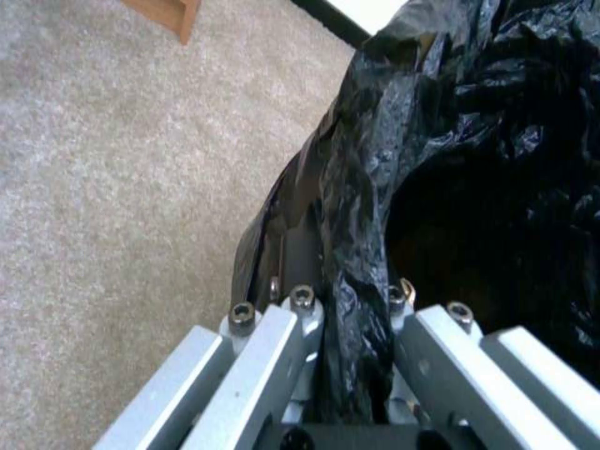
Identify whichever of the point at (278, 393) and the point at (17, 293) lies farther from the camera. the point at (17, 293)
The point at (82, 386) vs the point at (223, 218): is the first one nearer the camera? yes
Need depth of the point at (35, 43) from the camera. about 403 millimetres
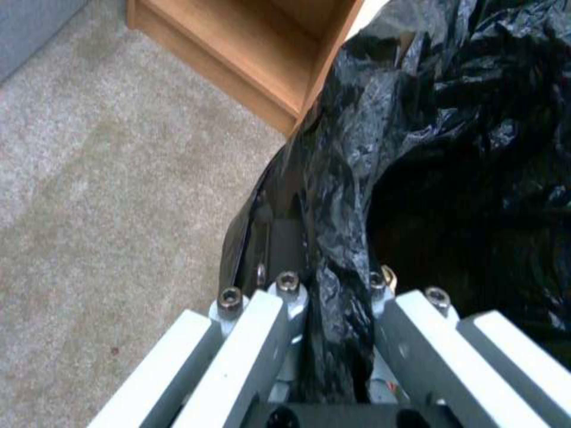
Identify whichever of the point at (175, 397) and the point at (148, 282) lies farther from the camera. the point at (148, 282)
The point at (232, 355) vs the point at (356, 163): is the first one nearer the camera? yes
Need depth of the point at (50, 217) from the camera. about 384 millimetres
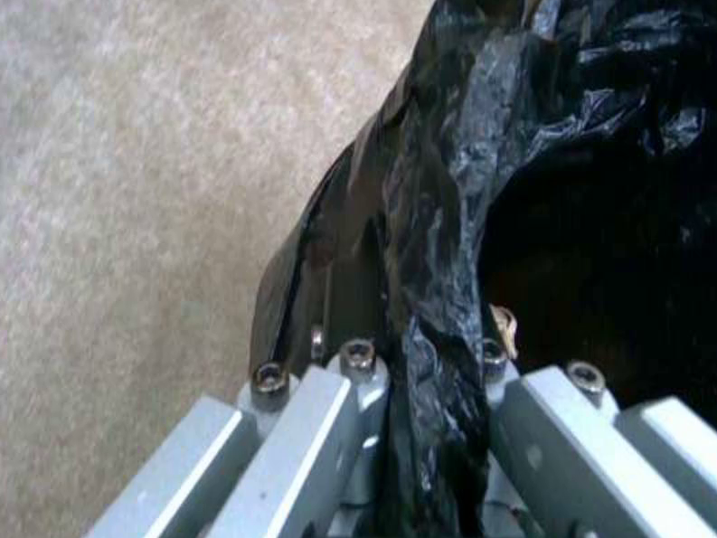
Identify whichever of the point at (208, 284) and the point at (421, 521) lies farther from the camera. the point at (208, 284)
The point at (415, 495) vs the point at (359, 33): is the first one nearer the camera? yes
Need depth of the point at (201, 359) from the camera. about 372 millimetres
